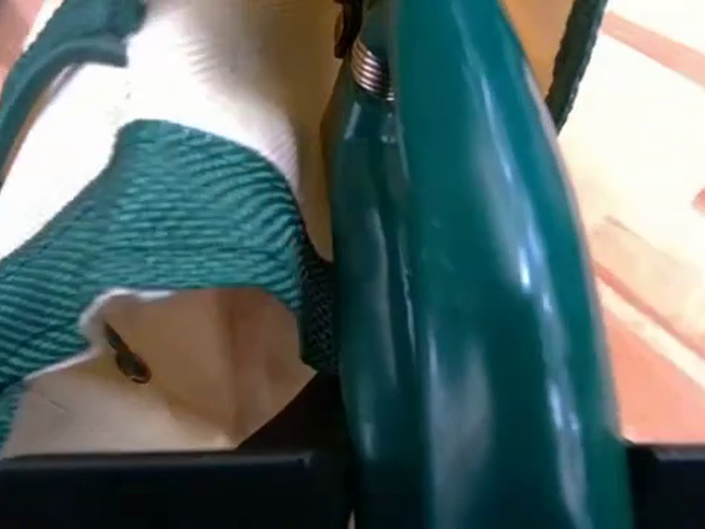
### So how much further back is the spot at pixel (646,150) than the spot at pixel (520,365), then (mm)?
Around 152 mm.

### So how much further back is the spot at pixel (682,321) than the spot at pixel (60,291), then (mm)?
Around 118 mm.

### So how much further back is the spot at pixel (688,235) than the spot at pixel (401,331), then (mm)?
Around 130 mm.

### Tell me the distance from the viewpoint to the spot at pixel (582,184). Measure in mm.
Around 217 mm.

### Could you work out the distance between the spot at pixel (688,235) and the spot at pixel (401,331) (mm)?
Around 190 mm.

